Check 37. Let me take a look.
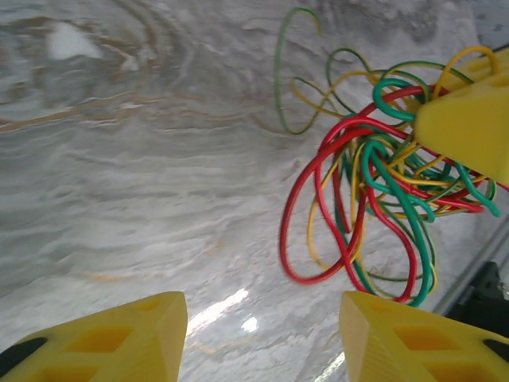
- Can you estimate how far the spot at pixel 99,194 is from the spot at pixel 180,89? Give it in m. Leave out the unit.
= 0.07
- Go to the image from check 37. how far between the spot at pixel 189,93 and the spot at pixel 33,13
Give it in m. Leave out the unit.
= 0.08
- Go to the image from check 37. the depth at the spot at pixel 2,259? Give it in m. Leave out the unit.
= 0.13
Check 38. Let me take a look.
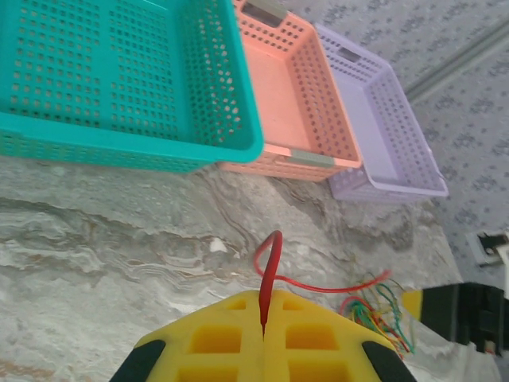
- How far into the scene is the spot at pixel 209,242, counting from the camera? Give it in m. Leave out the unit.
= 0.36
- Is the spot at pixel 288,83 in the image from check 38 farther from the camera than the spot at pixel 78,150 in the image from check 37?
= Yes.
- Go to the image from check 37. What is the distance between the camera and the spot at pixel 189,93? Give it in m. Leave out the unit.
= 0.18
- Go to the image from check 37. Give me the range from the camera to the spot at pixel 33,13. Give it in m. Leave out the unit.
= 0.14
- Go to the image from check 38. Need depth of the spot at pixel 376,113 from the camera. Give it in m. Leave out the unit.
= 0.73
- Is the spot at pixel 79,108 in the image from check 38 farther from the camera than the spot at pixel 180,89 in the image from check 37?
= Yes.
